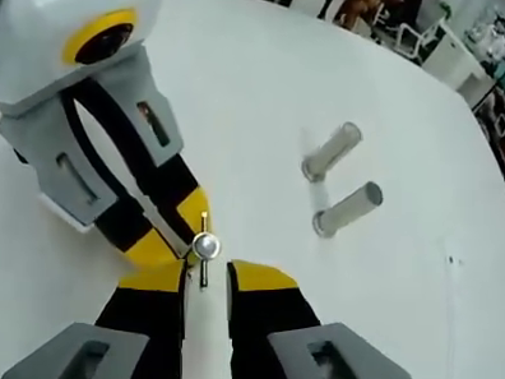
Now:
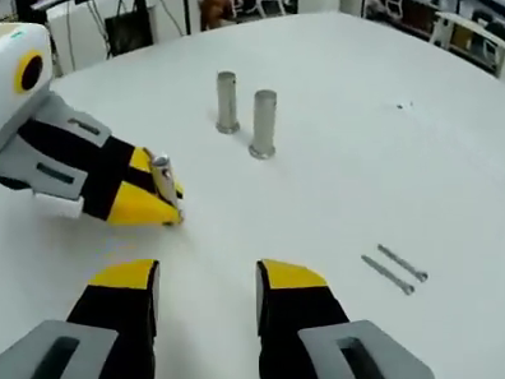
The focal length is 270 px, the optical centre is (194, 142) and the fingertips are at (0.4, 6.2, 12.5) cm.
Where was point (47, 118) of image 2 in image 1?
[114, 84]
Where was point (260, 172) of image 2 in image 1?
[311, 250]
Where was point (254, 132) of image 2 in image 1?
[333, 208]
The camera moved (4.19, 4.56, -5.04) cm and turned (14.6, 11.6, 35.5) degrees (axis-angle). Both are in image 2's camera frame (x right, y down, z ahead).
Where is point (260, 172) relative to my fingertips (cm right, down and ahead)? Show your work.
Match in image 1: (311, 250)
Lens distortion: large, but it has little effect on this depth
With the camera's turn undone = (311, 250) rotated by (-14.6, -11.6, -35.5) degrees = (322, 243)
Shift in y = 243 - 172 = 71 px
Pixels from centre = 243 - 142 = 101 px
Depth = (focal length × move down - pixels from centre × move ahead) / shift = (270 × 4.56 - 101 × (-5.04)) / 71 = (1231.2 - (-509.04)) / 71 = 1740.24 / 71 = 24.5 cm
Right of the camera ≈ 6.2 cm
Down from the camera ≈ 2.9 cm
Offset = (right, down, depth) - fingertips = (6.2, 2.9, 24.5) - (0.4, 6.2, 12.5) = (5.8, -3.3, 12.0) cm
Between the fingers? no
